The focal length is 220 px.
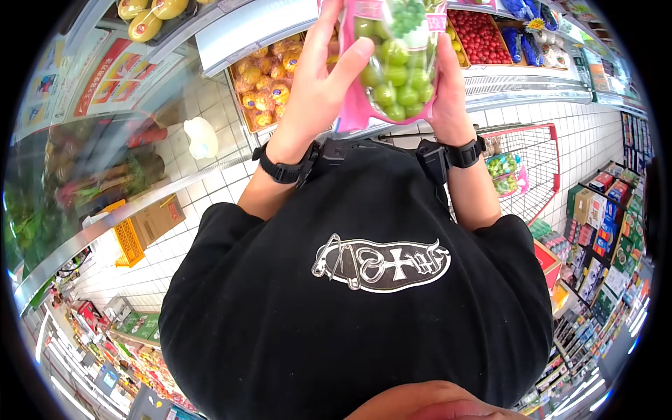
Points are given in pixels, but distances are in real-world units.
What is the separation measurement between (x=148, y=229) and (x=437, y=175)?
177.2cm

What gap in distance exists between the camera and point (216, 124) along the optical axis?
1.321 m

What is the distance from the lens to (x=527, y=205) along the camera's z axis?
725 millimetres

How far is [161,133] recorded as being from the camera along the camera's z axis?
1.273 m

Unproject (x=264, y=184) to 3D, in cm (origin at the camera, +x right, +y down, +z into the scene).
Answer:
(-8.8, -3.5, 26.6)

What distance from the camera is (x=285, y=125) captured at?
0.196 m

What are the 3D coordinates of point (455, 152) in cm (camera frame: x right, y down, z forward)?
(16.7, -8.1, 25.2)

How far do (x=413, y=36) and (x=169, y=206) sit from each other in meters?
1.946

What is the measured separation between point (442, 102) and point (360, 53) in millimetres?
122

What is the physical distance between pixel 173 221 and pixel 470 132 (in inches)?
76.96

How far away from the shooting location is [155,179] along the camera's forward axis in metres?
0.832

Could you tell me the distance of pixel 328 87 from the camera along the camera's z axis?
5.84 inches

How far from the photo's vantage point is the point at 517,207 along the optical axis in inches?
29.89

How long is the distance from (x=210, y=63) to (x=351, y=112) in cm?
50.7

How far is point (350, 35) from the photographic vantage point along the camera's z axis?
0.146 m

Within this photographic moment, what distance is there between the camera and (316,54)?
153 mm

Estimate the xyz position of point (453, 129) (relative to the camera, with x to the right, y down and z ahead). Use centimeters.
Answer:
(14.9, -10.2, 22.2)
